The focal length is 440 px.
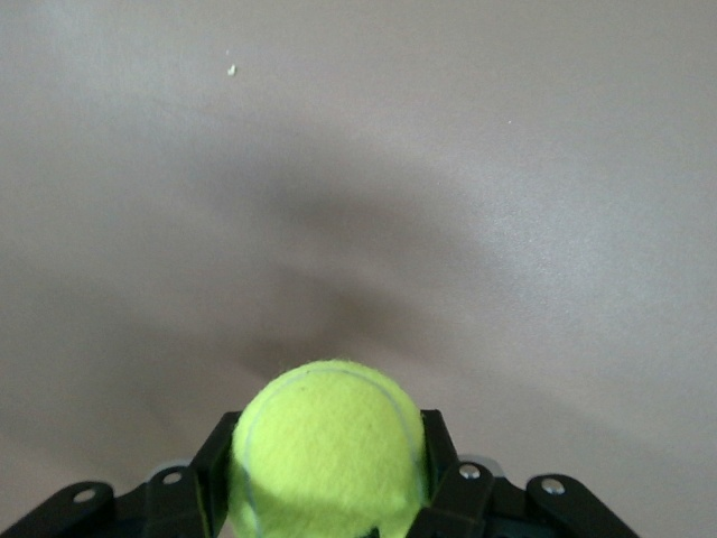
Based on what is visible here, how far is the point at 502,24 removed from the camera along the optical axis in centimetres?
21.5

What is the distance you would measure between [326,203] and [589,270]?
143 millimetres

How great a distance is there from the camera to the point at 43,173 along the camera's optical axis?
26.5cm

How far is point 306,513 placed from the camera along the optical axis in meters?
0.113

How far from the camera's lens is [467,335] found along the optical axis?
0.236m

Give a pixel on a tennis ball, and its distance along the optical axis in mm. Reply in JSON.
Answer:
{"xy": [327, 445], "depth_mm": 121}

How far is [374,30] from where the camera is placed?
0.225 metres

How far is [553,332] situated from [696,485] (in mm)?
110

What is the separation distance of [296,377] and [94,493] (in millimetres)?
59

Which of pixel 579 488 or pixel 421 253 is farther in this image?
pixel 421 253

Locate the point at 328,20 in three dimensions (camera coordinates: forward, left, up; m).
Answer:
(0.229, 0.017, 0.133)

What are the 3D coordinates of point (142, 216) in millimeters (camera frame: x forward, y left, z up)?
(258, 131, 32)

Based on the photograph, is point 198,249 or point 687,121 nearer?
point 687,121

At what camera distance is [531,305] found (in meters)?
0.229

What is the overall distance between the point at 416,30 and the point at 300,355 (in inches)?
7.36

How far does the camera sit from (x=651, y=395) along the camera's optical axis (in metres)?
0.225

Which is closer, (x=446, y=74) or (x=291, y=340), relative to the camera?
(x=446, y=74)

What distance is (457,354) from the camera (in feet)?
0.781
